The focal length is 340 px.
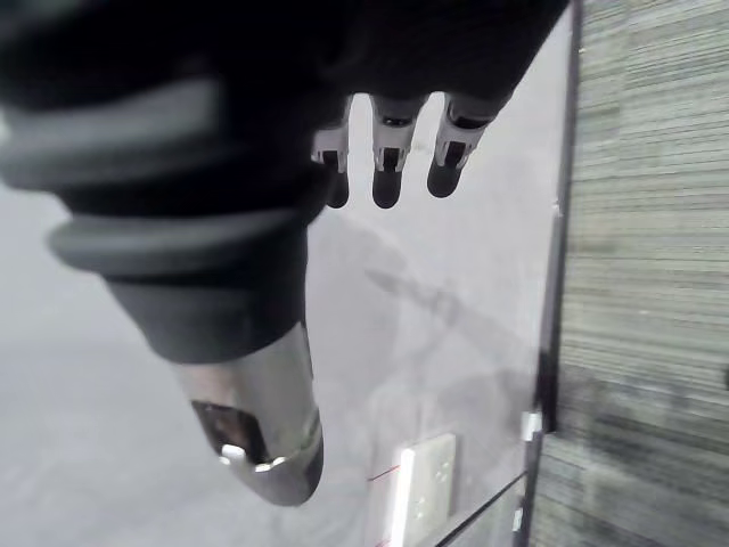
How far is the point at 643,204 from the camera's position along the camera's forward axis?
0.506 m

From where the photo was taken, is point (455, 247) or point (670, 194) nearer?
point (455, 247)

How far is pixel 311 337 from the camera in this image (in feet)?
0.576

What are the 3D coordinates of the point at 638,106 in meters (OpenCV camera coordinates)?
(0.439, -0.280, 0.525)

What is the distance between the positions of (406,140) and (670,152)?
1.939 feet

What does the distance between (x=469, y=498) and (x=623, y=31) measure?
74.3 cm

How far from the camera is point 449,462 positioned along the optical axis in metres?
0.313

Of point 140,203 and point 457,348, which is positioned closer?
point 140,203

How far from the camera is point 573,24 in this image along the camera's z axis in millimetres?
566

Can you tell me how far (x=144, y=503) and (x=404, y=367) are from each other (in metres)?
0.168

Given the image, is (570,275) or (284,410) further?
(570,275)

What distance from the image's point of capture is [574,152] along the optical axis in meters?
0.575

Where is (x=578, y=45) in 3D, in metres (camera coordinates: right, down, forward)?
(0.385, -0.420, 0.587)

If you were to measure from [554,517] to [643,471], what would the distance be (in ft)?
0.484

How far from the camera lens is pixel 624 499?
46.9cm

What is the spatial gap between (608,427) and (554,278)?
0.230m

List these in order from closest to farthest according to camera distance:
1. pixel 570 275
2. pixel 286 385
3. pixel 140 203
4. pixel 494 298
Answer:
pixel 140 203, pixel 286 385, pixel 494 298, pixel 570 275

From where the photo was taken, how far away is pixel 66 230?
0.152ft

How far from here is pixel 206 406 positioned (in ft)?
0.200

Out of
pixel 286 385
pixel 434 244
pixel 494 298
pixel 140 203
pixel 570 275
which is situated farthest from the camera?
pixel 570 275

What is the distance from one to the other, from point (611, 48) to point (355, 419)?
72.8 cm

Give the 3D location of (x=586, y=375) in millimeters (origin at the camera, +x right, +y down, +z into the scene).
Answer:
(351, 136, 522)

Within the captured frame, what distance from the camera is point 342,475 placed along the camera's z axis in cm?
20.3
